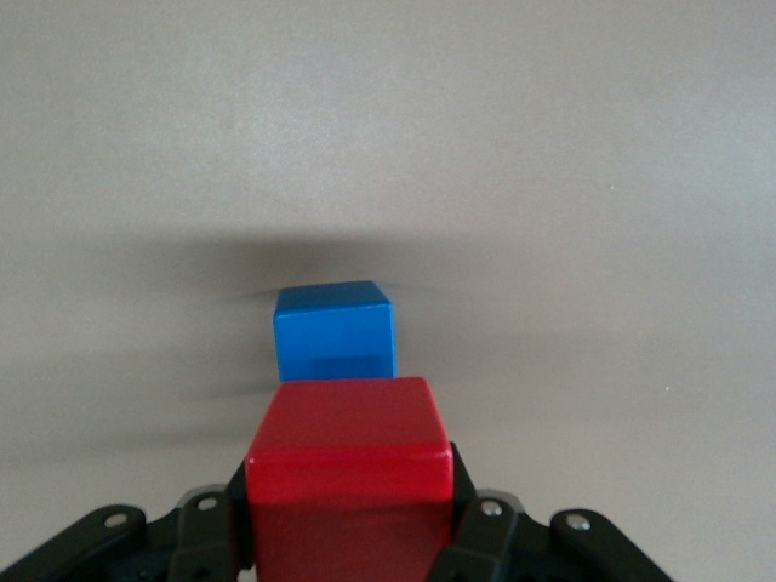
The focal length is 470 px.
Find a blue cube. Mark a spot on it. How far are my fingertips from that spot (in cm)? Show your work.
Where the fingertips would meet: at (360, 463), depth ≈ 16.4 cm
Blue cube: at (334, 330), depth ≈ 19.4 cm
Ahead = object depth - fingertip depth = 19.4 - 16.4 = 3.0 cm
Right of the fingertips ≈ -1.3 cm
Down from the fingertips ≈ -4.4 cm
Straight-line distance = √(ahead² + right² + down²) = √(3.0² + (-1.3)² + (-4.4)²) = 5.5 cm
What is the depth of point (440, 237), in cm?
24.4
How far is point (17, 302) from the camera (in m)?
0.214
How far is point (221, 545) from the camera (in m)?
0.095
